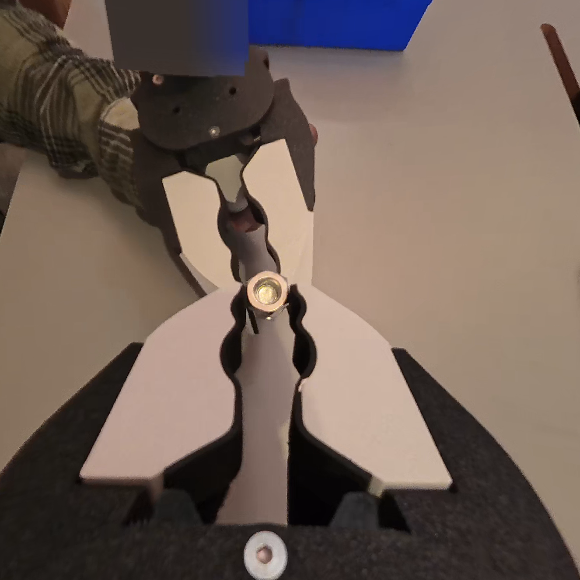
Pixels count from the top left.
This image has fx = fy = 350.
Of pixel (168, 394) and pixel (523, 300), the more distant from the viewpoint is pixel (523, 300).
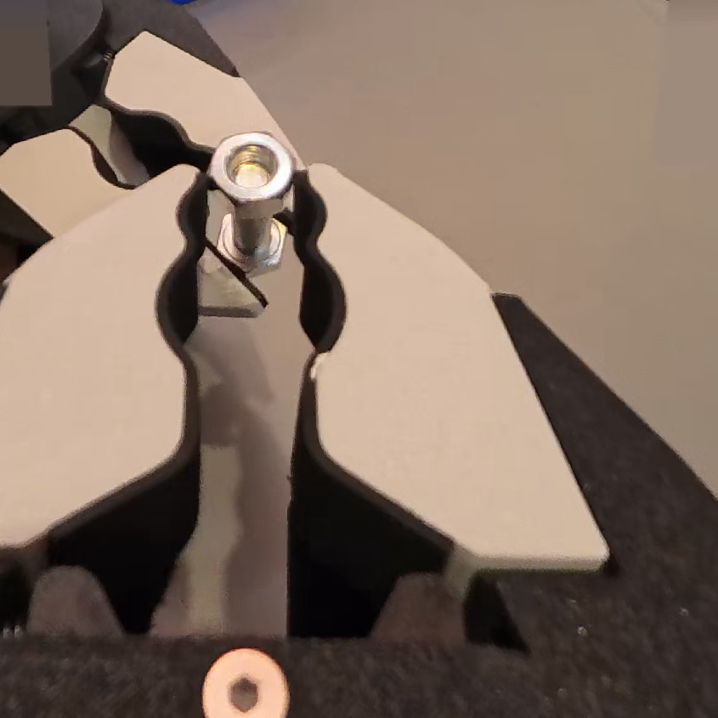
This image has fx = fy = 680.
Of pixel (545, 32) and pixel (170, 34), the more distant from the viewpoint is pixel (545, 32).
